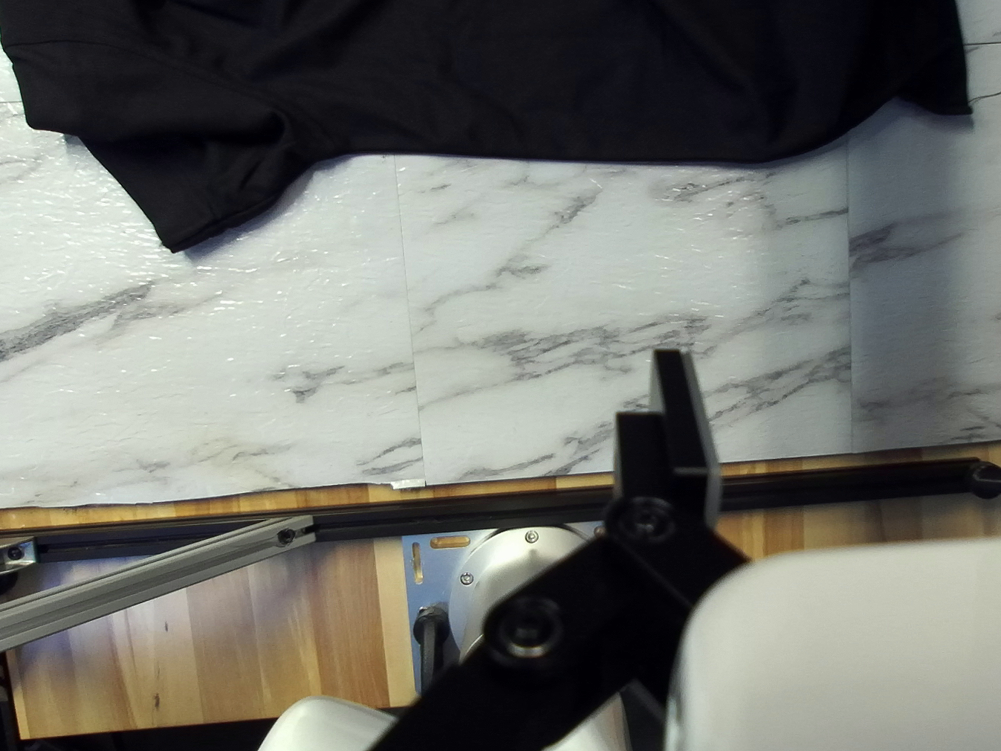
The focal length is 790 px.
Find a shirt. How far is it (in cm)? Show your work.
Pixel: (554, 52)
Endpoints: (23, 100), (967, 100)
Size in pixels = 967 - 23 = 944 px
Real size ≈ 61.1 cm
Distance from the camera = focal length · real size / size in pixels = 790 · 61.1 / 944 = 51.1 cm
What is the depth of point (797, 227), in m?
0.543
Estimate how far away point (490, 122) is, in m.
0.522
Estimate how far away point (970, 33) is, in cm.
52.8
